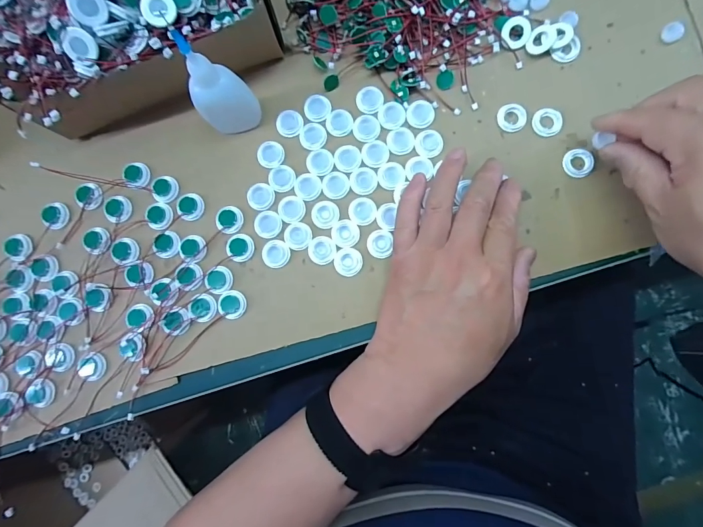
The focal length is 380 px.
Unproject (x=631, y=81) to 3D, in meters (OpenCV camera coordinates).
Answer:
(0.226, -0.147, 0.309)

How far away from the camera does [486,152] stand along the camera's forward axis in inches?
12.41

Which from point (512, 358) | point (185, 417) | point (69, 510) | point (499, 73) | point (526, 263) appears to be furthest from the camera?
point (69, 510)

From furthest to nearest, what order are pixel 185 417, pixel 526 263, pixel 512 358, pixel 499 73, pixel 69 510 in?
pixel 69 510
pixel 185 417
pixel 512 358
pixel 499 73
pixel 526 263

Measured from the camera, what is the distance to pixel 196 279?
1.034ft

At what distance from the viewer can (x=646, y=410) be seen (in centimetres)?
95.6

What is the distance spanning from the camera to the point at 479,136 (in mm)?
317

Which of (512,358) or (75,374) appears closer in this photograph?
(75,374)

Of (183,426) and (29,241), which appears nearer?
(29,241)

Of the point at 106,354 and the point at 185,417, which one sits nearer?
the point at 106,354

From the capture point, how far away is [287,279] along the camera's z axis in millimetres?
315

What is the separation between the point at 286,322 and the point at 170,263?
11.1cm

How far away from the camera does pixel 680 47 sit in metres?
0.308

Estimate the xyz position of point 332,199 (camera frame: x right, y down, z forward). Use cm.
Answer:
(-1.5, -5.3, 31.7)

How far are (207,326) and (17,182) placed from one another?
0.224 metres

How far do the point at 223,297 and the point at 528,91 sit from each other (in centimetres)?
30.3

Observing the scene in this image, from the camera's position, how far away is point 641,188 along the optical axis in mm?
257

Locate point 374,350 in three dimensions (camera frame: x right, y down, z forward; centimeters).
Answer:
(1.8, 6.6, 28.8)

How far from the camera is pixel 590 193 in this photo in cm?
30.7

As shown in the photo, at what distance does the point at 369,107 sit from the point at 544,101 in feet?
0.471

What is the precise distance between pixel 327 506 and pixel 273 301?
0.498 ft

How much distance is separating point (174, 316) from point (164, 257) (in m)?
0.051

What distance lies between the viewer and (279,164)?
32.2 centimetres
